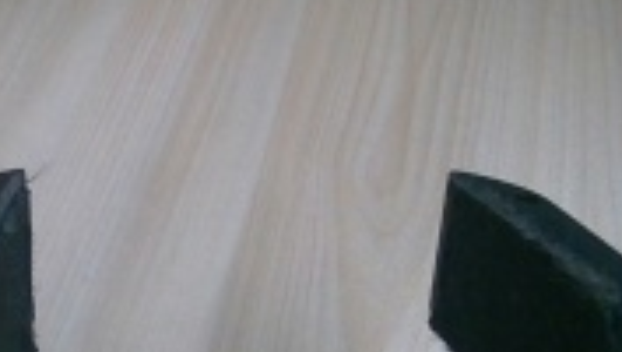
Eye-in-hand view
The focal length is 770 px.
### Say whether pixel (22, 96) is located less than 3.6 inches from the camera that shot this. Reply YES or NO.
NO

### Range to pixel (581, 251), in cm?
8.7 centimetres

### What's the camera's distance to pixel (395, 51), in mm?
258 millimetres

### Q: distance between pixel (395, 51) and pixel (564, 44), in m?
0.056 metres

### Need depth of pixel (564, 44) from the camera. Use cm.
27.0 centimetres

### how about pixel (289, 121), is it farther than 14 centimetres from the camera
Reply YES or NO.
YES

